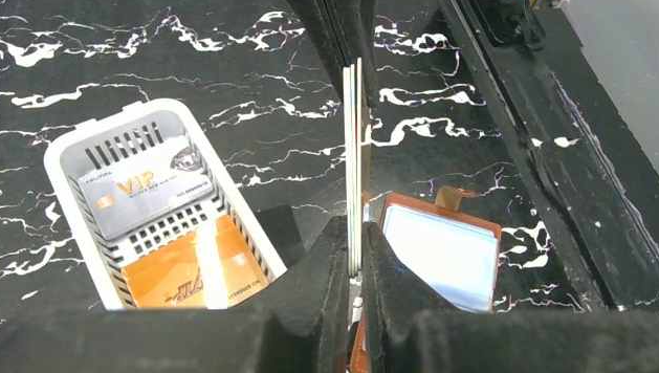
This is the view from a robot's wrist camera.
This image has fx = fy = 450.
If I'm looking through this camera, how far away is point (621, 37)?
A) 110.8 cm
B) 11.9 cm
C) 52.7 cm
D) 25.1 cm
C)
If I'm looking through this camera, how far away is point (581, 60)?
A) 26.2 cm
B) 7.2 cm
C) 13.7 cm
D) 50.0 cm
D)
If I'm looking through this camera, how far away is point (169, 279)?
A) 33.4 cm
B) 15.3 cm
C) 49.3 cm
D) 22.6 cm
A)
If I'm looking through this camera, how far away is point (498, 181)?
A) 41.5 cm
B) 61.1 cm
A)
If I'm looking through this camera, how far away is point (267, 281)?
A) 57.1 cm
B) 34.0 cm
B)
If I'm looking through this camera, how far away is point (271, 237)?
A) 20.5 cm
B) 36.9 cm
B)
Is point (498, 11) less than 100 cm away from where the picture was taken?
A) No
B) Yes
B)
